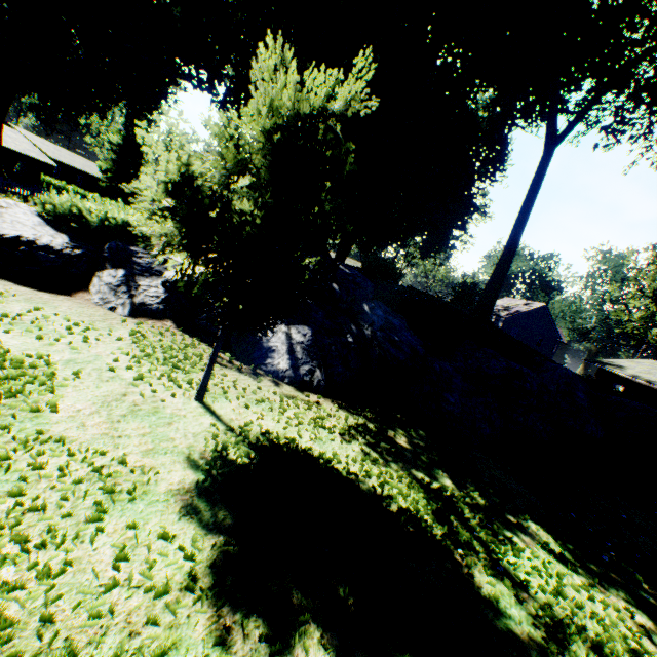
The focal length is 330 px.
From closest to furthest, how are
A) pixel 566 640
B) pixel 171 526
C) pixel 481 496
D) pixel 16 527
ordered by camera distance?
pixel 16 527 → pixel 171 526 → pixel 566 640 → pixel 481 496

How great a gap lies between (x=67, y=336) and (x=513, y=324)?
60.1 m

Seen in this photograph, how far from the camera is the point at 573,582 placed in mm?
4246

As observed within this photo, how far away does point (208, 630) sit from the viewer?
2.32 metres

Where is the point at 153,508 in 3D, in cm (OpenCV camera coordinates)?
(-164, 169, 308)

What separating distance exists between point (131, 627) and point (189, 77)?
27.9 metres

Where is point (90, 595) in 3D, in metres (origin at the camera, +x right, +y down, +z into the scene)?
(-1.63, 1.84, 2.26)

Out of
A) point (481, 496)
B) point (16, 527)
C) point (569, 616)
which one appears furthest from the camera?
point (481, 496)

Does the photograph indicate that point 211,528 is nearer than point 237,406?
Yes

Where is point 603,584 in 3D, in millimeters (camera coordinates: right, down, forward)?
(3801, 3545, 4547)

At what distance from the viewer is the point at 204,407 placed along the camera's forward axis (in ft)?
16.8

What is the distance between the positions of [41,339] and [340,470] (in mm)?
5138

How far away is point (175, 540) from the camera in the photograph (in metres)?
2.86

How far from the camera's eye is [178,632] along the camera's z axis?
88.1 inches

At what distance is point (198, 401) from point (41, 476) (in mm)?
2347

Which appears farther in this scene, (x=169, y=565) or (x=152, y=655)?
(x=169, y=565)

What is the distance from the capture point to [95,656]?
198 cm

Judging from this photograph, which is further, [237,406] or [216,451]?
[237,406]

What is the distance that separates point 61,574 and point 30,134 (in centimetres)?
6926

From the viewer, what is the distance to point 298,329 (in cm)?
787

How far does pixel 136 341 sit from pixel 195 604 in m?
5.13

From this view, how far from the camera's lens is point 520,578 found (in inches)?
154

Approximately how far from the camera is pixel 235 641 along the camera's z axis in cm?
232
